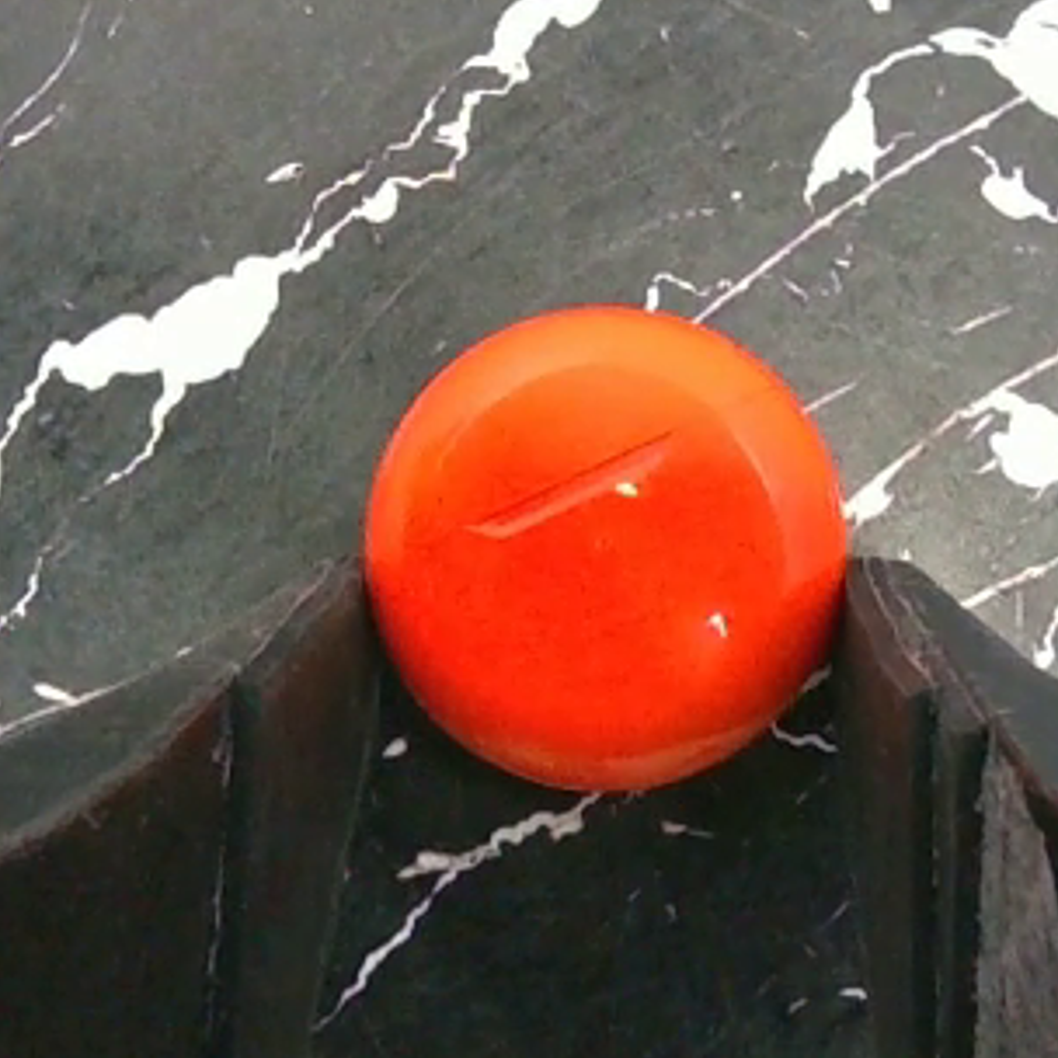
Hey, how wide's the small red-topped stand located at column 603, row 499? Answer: around 0.047 m
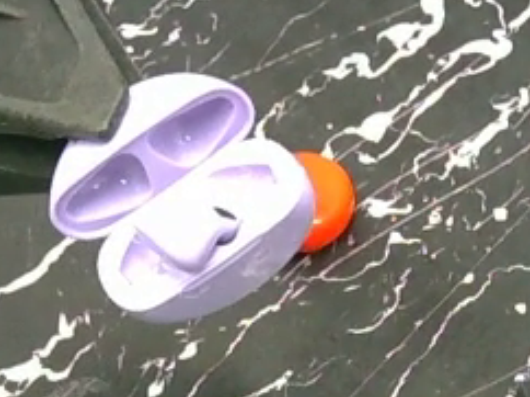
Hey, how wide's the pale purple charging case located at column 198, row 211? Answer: around 0.042 m
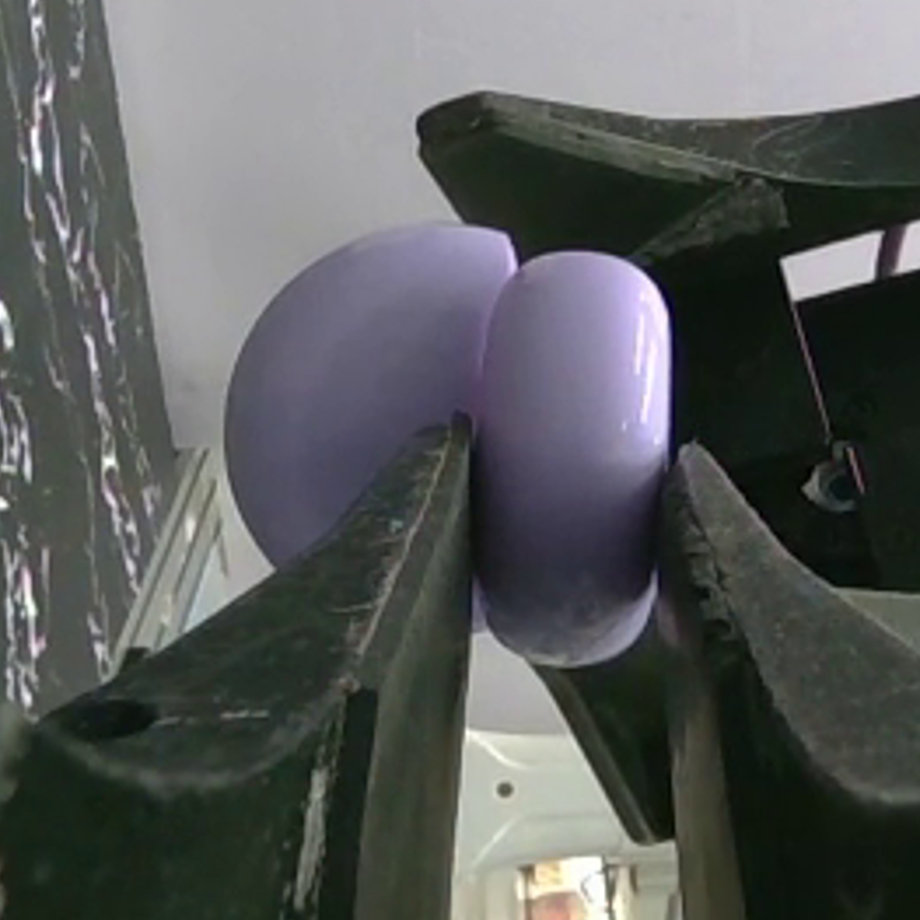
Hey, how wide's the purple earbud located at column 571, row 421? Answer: around 0.019 m
